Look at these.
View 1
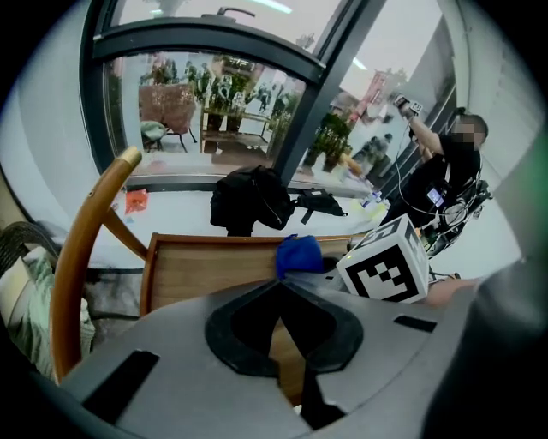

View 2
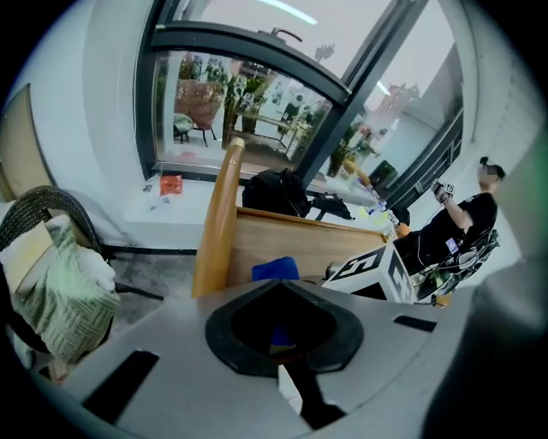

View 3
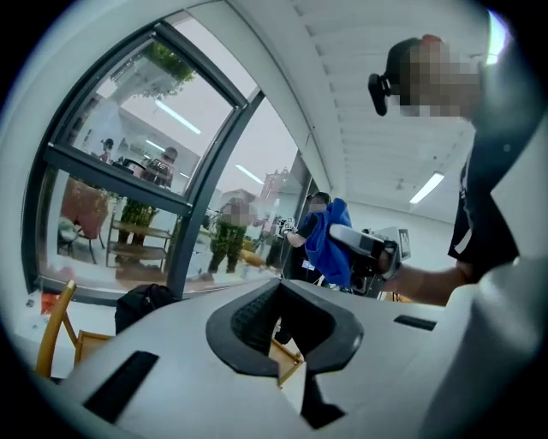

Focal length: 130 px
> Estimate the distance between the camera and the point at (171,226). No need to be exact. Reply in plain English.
Along the camera's viewing axis, the point at (171,226) is 26in out.
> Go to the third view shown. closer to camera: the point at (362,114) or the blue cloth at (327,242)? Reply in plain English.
Of the point at (362,114) and the blue cloth at (327,242), nearest the camera position is the blue cloth at (327,242).
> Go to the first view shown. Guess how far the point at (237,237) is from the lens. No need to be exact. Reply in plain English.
In camera coordinates, the point at (237,237) has a depth of 9in.
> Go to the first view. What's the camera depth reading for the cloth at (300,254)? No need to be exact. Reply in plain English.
Seen from the camera, the cloth at (300,254) lies at a depth of 8in.
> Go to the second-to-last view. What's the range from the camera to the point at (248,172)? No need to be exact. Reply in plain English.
The point at (248,172) sits 30in from the camera.
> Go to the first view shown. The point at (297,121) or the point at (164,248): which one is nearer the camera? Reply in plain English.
Comparing the point at (297,121) with the point at (164,248), the nearer to the camera is the point at (164,248).
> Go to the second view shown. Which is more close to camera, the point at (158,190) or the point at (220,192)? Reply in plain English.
Looking at the point at (158,190) and the point at (220,192), what sits nearer the lens is the point at (220,192).
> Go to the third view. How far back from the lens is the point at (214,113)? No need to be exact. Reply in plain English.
The camera sees the point at (214,113) at a depth of 26in.
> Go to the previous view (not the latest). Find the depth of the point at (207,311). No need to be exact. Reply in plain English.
As far as I can tell, the point at (207,311) is 2in from the camera.
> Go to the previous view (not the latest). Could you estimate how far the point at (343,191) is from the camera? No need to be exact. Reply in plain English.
From where the picture was taken, the point at (343,191) is about 48in away.
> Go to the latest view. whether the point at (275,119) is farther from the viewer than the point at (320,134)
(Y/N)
N
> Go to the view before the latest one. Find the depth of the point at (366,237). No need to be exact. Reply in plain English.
The range from the camera to the point at (366,237) is 17in.
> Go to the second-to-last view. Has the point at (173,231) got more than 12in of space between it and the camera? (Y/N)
Y
